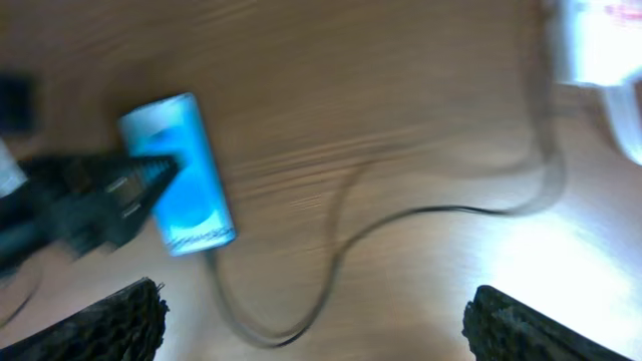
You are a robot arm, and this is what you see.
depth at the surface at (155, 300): 9.2 centimeters
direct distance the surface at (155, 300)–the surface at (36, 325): 44.9 centimeters
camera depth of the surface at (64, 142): 34.9 centimeters
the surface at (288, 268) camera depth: 35.2 centimeters
